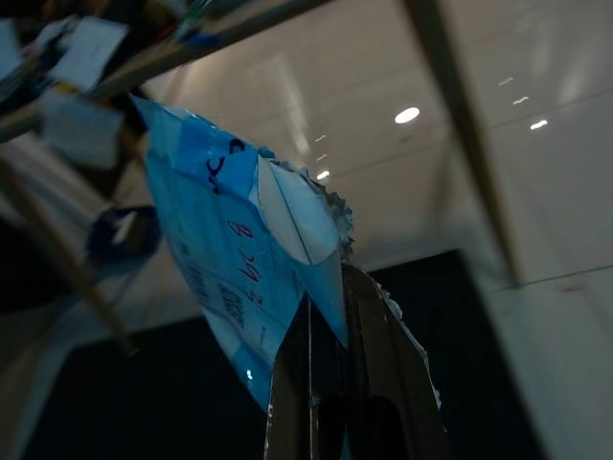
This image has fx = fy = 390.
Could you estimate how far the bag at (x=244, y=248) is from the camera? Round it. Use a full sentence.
The bag at (x=244, y=248) appears at a camera distance of 5 inches.
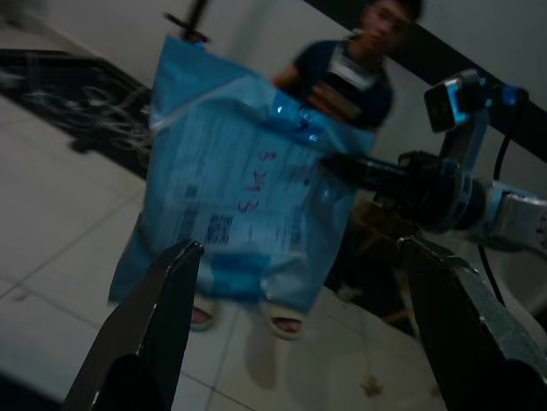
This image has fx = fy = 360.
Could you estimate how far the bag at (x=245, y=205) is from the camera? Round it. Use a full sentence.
The bag at (x=245, y=205) appears at a camera distance of 10 inches.
